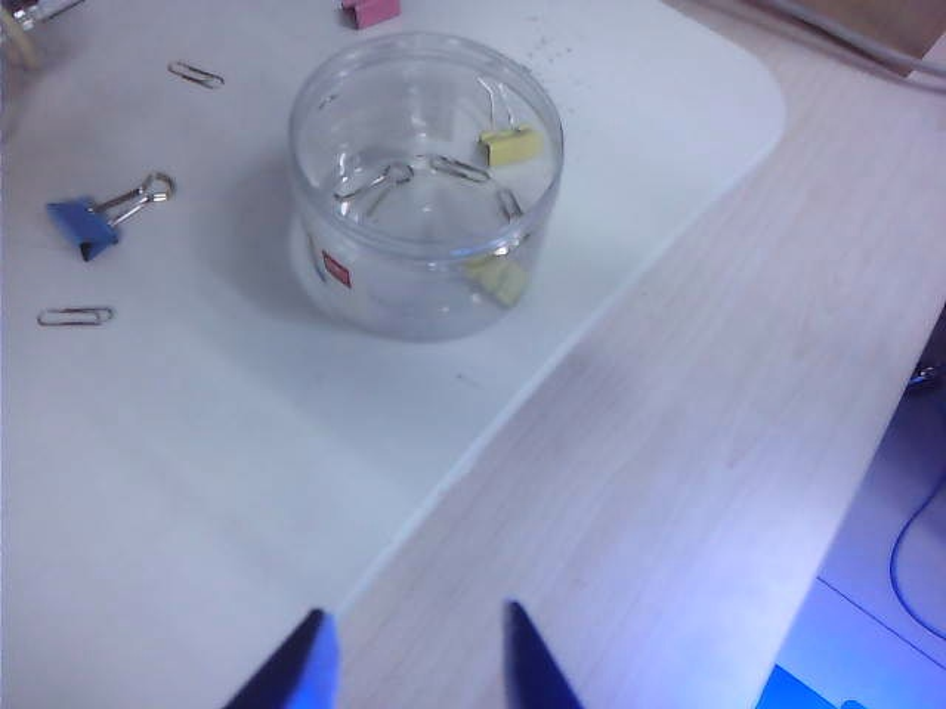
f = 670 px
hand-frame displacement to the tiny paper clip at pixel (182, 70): left: 14 centimetres; up: 4 centimetres; forward: 28 centimetres
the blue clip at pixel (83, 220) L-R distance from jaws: left: 16 centimetres
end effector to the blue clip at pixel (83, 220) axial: 20 centimetres
